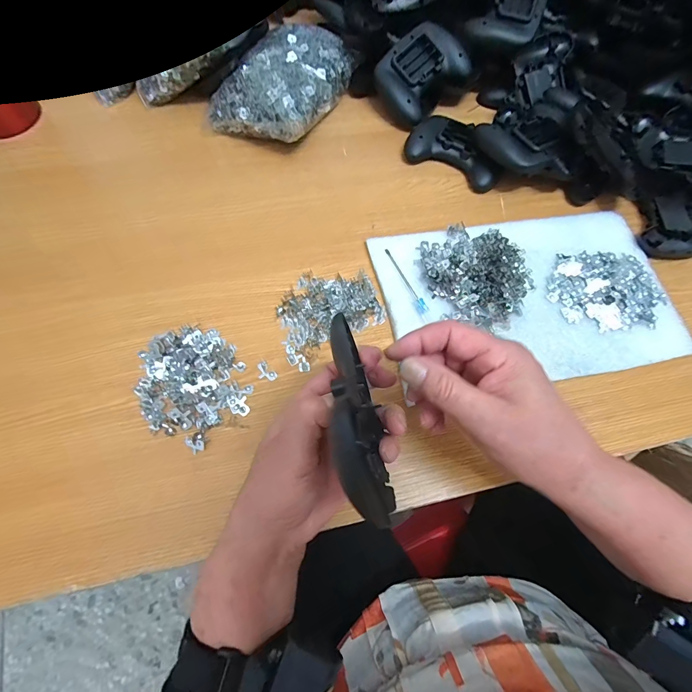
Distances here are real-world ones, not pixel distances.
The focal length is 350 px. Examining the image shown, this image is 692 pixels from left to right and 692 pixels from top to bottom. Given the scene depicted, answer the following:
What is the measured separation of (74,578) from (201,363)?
186 mm

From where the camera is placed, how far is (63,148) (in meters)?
0.432

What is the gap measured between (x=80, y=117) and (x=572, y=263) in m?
0.635

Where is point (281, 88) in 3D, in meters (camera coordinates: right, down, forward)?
(-0.075, -0.298, 0.400)

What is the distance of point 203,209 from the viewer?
0.387 metres

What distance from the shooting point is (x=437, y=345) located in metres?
0.227

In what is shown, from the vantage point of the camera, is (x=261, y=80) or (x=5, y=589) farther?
(x=261, y=80)

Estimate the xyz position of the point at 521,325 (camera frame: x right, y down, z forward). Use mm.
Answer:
(179, -21, 351)

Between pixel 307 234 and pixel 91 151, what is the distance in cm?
30.6

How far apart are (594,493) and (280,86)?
0.487 meters

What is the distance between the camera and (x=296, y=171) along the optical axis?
1.388ft

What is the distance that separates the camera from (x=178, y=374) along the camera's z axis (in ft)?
1.004

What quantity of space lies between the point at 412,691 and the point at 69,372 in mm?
384

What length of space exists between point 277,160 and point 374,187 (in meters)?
0.126

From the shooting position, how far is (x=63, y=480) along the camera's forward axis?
28.3cm

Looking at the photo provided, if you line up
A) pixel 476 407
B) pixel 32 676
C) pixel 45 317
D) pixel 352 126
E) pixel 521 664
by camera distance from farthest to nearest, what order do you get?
1. pixel 32 676
2. pixel 352 126
3. pixel 45 317
4. pixel 521 664
5. pixel 476 407

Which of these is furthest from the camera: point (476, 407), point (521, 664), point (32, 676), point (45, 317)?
point (32, 676)

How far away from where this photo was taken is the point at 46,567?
0.866ft

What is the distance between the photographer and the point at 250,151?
43.2cm

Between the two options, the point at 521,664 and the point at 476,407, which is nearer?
the point at 476,407

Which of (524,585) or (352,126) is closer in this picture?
(524,585)

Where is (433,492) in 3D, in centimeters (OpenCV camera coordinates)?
(7.5, 12.5, 29.5)

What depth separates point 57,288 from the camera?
357mm
